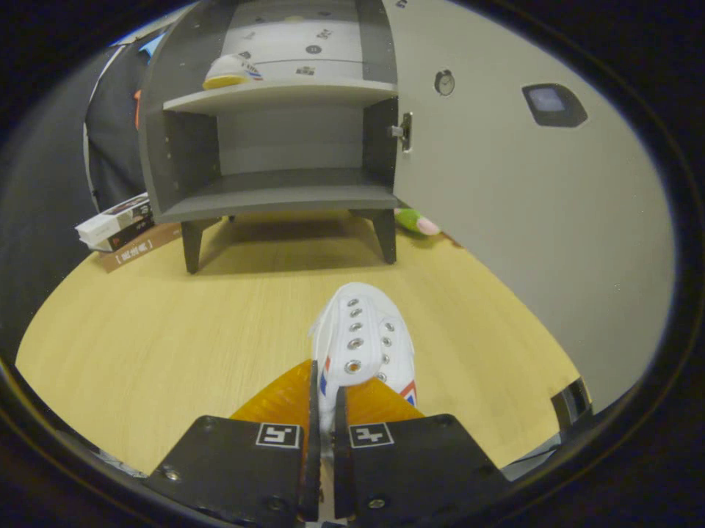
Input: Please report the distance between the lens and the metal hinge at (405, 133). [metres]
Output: 0.260 metres.
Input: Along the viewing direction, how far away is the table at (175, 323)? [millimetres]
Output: 234 millimetres.
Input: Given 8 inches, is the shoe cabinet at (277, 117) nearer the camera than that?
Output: No.
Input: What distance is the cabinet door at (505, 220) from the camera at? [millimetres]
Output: 144 millimetres.
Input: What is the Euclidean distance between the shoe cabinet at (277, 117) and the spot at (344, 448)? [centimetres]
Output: 61.5 centimetres.
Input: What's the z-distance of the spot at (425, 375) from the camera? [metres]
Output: 0.209 metres.
